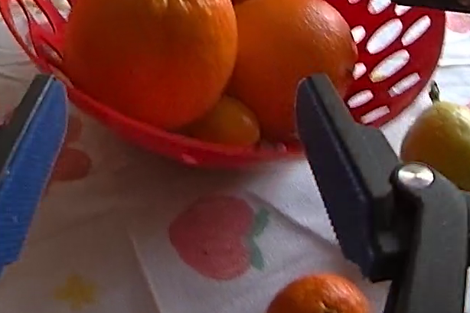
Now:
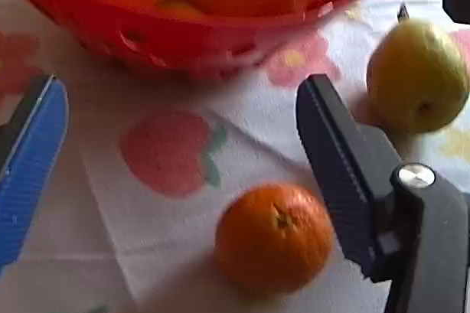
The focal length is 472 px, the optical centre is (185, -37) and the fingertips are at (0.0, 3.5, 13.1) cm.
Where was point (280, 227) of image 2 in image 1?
out of view
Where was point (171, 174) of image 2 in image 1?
[217, 258]
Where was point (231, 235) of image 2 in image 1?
out of view
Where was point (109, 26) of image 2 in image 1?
[167, 147]
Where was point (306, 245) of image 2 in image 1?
out of view
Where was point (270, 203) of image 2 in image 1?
[317, 297]
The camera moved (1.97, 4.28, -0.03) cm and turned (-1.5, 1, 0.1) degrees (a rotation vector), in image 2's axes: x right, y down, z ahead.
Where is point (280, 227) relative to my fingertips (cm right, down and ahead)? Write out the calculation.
Same point in image 1: out of view, so can't triangulate
Depth by eye ≈ 14.5 cm
Right of the camera ≈ 3.4 cm
Down from the camera ≈ 9.4 cm
From the fingertips = (right, down, depth) - fingertips = (3.4, 9.4, 14.5) - (0.0, 3.5, 13.1) = (3.4, 5.9, 1.4) cm
Is that point where the fingertips would close? no
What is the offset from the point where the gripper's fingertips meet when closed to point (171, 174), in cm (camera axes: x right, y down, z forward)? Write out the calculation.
Same point in image 1: (217, 258)
Lens distortion: too large to triangulate
Depth by eye ≈ 20.3 cm
Right of the camera ≈ -0.7 cm
Down from the camera ≈ 9.8 cm
From the fingertips = (right, down, depth) - fingertips = (-0.7, 9.8, 20.3) - (0.0, 3.5, 13.1) = (-0.7, 6.3, 7.2) cm
Is that point where the fingertips would close? no
